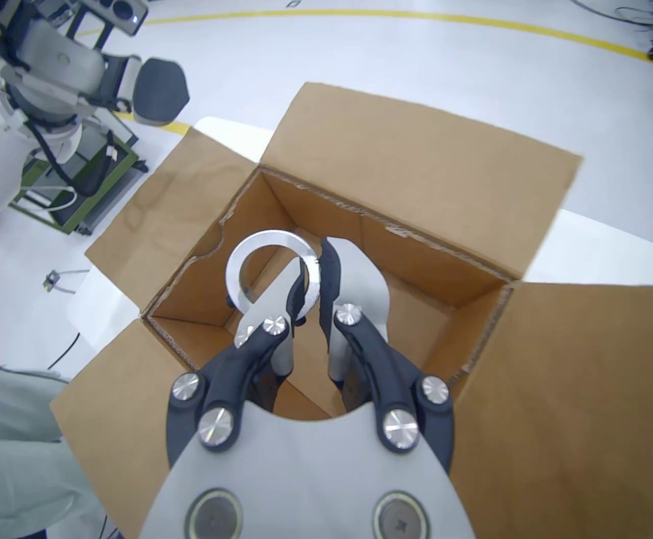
How far do you reckon the open cardboard box near (x=432, y=265) is from point (x=555, y=461)?
Answer: Approximately 18.3 cm
camera to the open cardboard box near (x=432, y=265) distance pls
Answer: Approximately 26.2 cm
I'd like the distance from the camera to point (x=275, y=224).
Answer: Approximately 38.9 cm
Where along the depth axis is point (x=157, y=377), counting from the camera?
Answer: Approximately 23.1 cm
the depth at point (x=475, y=327)?
Answer: Approximately 21.4 cm
